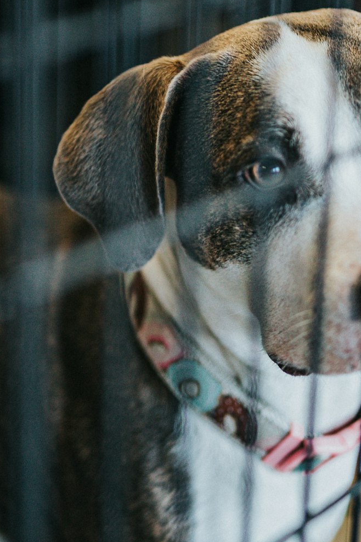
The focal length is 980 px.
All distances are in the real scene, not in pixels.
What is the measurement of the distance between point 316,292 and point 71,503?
1.34ft

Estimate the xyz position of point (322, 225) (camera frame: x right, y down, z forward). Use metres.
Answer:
(0.09, -0.03, 0.60)

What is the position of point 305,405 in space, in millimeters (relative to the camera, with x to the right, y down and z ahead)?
(94, 101, 729)

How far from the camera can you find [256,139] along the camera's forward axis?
0.66 metres

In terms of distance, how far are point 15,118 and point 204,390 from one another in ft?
0.80

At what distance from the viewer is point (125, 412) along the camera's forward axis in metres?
0.80

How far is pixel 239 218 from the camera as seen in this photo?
0.70 metres

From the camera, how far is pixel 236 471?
79 cm

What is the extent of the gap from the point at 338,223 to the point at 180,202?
13 cm

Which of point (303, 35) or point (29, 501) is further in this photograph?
point (29, 501)

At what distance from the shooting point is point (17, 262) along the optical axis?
0.95 meters

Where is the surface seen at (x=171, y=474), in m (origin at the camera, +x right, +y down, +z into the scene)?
(-0.01, 0.17, 0.80)

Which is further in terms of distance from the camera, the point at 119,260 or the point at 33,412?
the point at 33,412

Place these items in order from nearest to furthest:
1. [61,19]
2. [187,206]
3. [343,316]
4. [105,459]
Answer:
[343,316] < [187,206] < [105,459] < [61,19]

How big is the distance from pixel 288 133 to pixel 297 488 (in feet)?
1.07

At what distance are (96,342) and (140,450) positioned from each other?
100 millimetres

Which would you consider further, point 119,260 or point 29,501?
point 29,501

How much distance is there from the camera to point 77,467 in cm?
87

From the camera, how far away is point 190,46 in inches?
33.8

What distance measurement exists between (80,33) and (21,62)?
1146mm

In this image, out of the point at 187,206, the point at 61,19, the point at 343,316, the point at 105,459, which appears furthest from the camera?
the point at 61,19

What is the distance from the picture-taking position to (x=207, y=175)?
0.68 meters

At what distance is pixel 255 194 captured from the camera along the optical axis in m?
0.68
